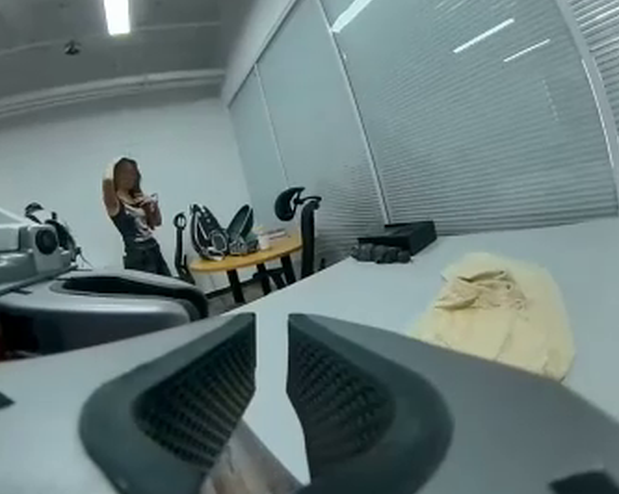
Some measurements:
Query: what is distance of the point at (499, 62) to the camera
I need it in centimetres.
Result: 76.1 centimetres
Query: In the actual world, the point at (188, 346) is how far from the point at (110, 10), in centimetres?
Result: 259.2 centimetres
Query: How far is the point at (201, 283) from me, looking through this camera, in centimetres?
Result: 326.7 centimetres
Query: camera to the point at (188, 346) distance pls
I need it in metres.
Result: 0.080 metres
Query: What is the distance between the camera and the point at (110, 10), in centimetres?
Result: 130.7 centimetres
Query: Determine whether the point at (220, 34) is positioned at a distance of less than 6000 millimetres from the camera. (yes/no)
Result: yes
